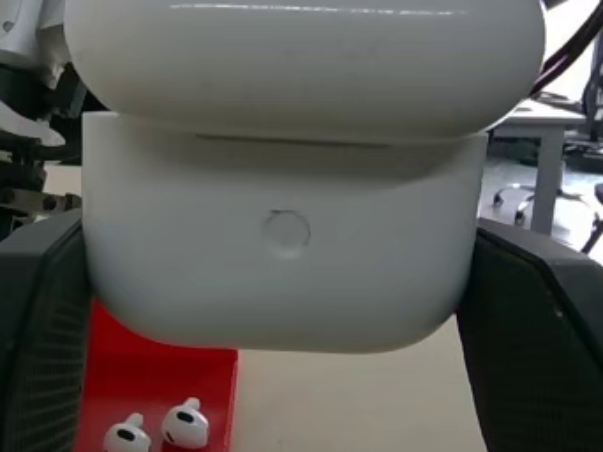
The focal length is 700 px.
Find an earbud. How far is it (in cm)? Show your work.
Location: (186, 426)
Edges: (176, 406), (193, 448)
Apparent size = √((193 - 176)² + (448 - 406)²) = 45 px
True size ≈ 1.7 cm
Depth = focal length × true size / apparent size = 700 × 1.7 / 45 = 26.4 cm
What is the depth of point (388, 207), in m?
0.08
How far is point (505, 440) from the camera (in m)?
0.08
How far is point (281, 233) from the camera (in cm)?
8.4
